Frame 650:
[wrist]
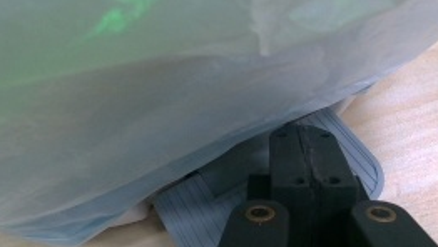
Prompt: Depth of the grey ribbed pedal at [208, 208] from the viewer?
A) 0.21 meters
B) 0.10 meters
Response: B) 0.10 meters

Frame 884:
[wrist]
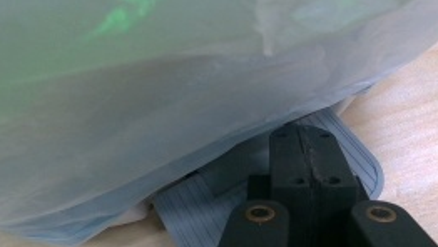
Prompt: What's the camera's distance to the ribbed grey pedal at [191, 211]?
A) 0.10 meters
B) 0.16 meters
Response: A) 0.10 meters

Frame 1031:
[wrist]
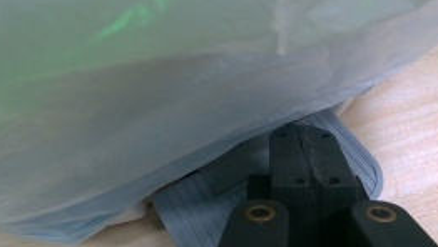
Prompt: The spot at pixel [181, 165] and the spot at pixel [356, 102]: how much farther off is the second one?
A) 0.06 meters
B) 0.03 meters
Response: A) 0.06 meters

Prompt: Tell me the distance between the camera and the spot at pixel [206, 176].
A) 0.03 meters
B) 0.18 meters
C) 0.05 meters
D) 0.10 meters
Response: D) 0.10 meters

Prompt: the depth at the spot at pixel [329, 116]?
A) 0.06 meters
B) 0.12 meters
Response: B) 0.12 meters

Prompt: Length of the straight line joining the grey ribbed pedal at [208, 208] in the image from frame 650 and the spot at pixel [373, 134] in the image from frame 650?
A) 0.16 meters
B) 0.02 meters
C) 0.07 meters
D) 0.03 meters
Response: C) 0.07 meters

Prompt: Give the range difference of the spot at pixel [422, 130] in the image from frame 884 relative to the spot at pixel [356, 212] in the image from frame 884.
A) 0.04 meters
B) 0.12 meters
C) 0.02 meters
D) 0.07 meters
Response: D) 0.07 meters

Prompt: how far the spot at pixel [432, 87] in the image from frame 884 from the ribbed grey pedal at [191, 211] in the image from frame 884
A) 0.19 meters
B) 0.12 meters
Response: B) 0.12 meters

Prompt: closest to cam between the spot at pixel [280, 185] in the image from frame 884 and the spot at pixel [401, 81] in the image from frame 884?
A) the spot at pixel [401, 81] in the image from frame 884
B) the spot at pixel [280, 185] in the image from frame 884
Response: B) the spot at pixel [280, 185] in the image from frame 884

